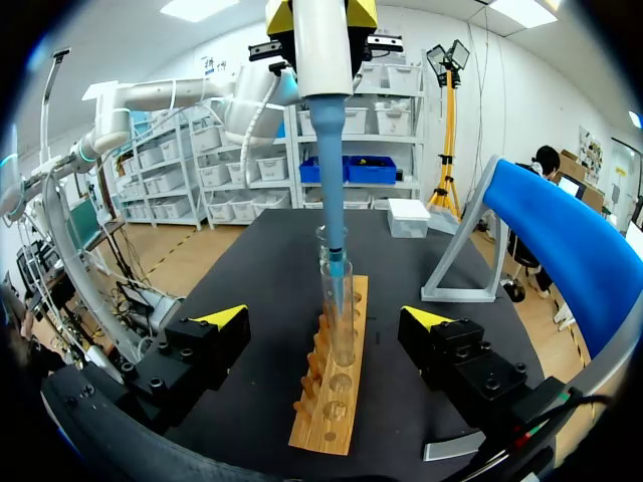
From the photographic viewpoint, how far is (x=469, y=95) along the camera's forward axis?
1549 mm

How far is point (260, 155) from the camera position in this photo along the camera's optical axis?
220.2cm

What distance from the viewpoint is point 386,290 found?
0.388 metres

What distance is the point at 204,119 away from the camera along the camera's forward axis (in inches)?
80.35

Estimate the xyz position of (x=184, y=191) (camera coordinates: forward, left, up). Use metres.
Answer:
(2.199, 1.780, 0.547)

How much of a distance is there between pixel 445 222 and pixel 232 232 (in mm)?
2226

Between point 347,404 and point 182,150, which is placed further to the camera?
point 182,150

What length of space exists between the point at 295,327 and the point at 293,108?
1778 millimetres

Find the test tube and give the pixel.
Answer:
[336,290]

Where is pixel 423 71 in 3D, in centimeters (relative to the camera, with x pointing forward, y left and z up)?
(124.5, -81.9, 137.0)

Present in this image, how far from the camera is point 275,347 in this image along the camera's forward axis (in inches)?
11.38

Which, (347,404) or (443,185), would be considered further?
(443,185)

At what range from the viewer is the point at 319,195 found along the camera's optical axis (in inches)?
87.94

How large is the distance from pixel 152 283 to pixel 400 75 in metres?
2.890

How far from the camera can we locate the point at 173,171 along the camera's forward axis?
7.553ft

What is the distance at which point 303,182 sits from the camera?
1896 millimetres

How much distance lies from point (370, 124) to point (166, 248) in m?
2.674

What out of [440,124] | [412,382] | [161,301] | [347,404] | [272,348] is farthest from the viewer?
[440,124]
